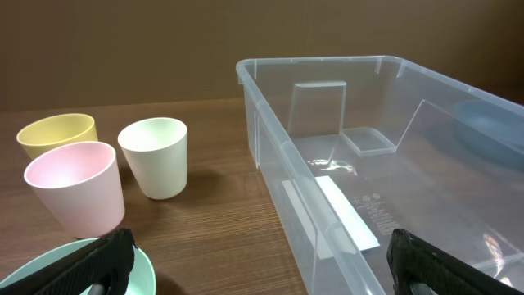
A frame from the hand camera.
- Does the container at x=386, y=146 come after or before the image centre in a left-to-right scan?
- after
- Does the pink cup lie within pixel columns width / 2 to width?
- no
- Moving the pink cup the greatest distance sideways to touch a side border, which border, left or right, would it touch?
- right
